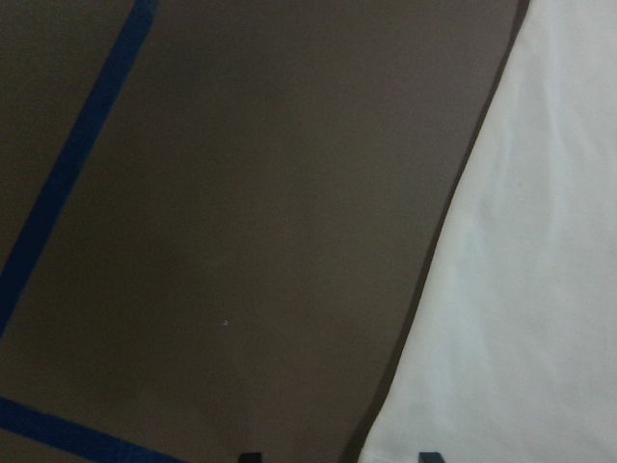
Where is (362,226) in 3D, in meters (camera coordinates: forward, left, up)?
(0.182, -0.022, 0.003)

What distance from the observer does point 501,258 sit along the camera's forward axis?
18.7 centimetres

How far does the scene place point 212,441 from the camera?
165mm

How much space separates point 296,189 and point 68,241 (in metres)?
0.089

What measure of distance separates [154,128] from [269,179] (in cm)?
5.0

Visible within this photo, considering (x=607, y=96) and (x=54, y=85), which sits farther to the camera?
(x=607, y=96)

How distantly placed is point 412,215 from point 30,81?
0.529 ft

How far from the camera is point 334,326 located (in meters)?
0.175

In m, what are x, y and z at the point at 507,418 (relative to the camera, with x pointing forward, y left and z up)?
(0.177, -0.079, -0.073)

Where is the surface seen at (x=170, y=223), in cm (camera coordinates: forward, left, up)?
(17.4, 5.4, 0.4)

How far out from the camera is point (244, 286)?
17.4 centimetres

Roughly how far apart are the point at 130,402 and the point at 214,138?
0.345ft

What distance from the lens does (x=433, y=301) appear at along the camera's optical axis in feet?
0.594

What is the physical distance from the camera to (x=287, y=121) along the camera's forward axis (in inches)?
7.28

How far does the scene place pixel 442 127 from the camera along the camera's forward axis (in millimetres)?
192

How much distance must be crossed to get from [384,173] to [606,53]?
12.3cm

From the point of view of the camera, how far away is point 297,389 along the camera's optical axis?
170 mm

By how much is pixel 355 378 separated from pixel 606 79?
176 mm

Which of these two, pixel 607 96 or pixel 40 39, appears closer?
pixel 40 39

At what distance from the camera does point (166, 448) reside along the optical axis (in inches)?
6.40

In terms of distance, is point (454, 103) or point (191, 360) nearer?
point (191, 360)
